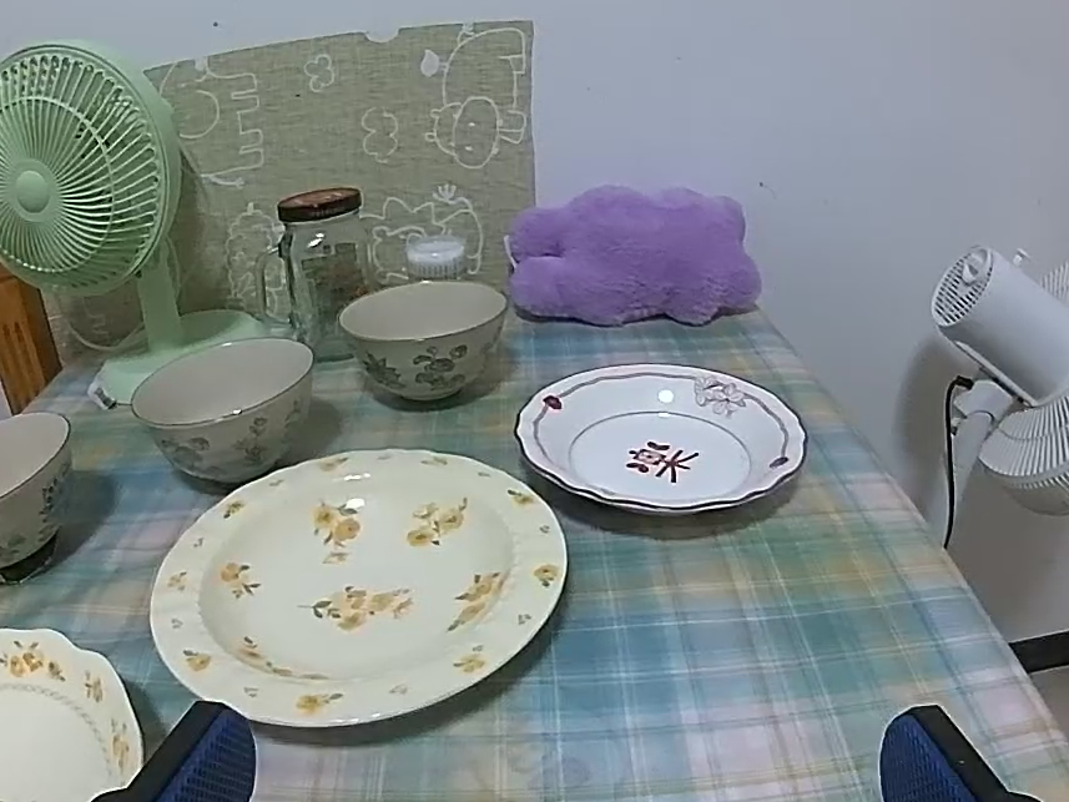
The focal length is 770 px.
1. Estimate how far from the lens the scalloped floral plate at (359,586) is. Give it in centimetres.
Approximately 38.5 centimetres.
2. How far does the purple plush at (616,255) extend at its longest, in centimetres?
Approximately 21.9 centimetres.
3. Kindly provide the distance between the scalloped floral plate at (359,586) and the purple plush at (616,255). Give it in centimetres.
Approximately 40.4 centimetres.
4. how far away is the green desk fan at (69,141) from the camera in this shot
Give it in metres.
Approximately 0.425 metres.
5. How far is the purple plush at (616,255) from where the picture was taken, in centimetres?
Approximately 65.7 centimetres.
